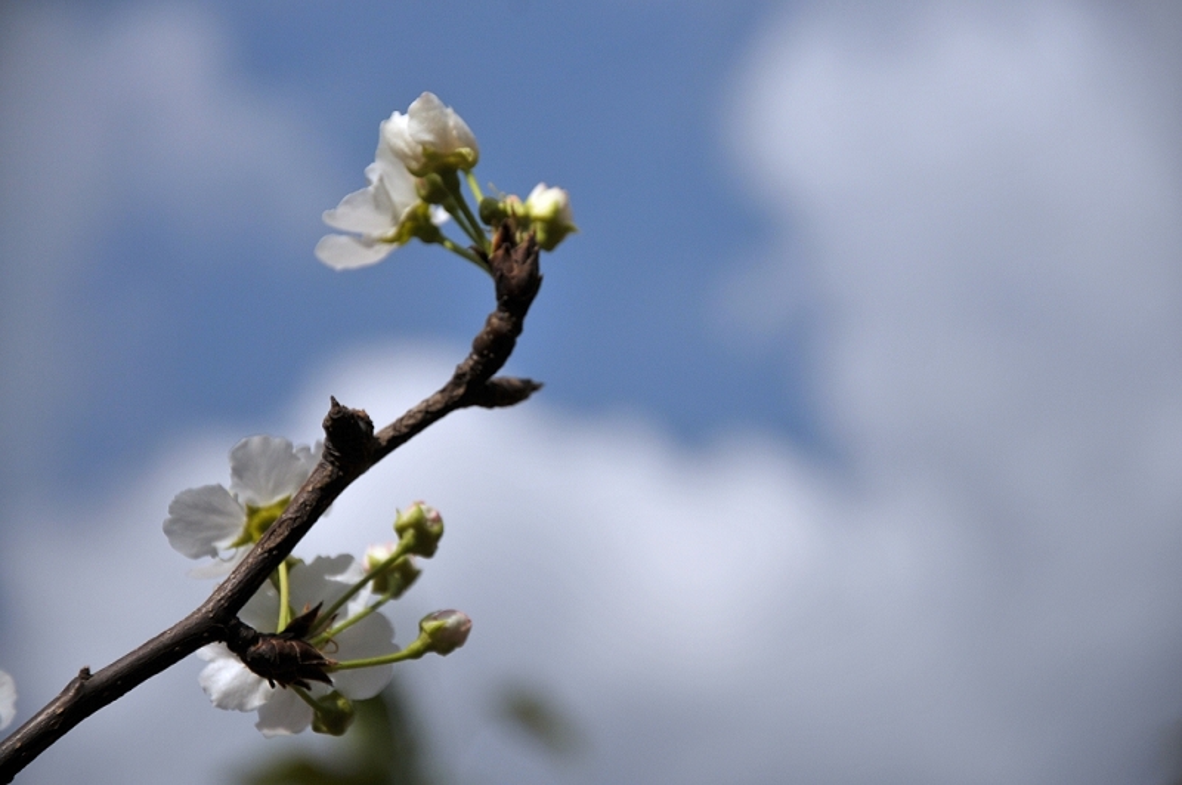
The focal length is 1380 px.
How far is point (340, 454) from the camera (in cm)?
16.2
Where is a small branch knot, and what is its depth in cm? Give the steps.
Pixel: (281, 652)
Opposite edges: (226, 639), (333, 664)
Span in pixels = sqrt((333 - 226)**2 + (664 - 639)**2) = 110 px
Physical span ~ 1.3 cm
Depth = focal length * physical span / span in pixels = 1380 * 1.3 / 110 = 16.3 cm
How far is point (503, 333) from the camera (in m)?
0.171
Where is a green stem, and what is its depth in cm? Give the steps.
Pixel: (389, 658)
Opposite edges: (325, 668), (430, 645)
Span in pixels = sqrt((430 - 325)**2 + (668 - 645)**2) = 107 px
Physical span ~ 1.5 cm
Depth = focal length * physical span / span in pixels = 1380 * 1.5 / 107 = 19.3 cm
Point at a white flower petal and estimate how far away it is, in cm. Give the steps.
Pixel: (365, 648)
Opposite edges: (353, 698), (377, 614)
Span in pixels = sqrt((377 - 353)**2 + (698 - 614)**2) = 87 px
Physical span ~ 1.2 cm
Depth = focal length * physical span / span in pixels = 1380 * 1.2 / 87 = 19.0 cm
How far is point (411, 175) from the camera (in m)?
0.202
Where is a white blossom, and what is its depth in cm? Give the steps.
Pixel: (344, 646)
Opposite edges: (217, 707), (362, 605)
Span in pixels = sqrt((362 - 217)**2 + (707 - 605)**2) = 177 px
Physical span ~ 2.5 cm
Depth = focal length * physical span / span in pixels = 1380 * 2.5 / 177 = 19.5 cm
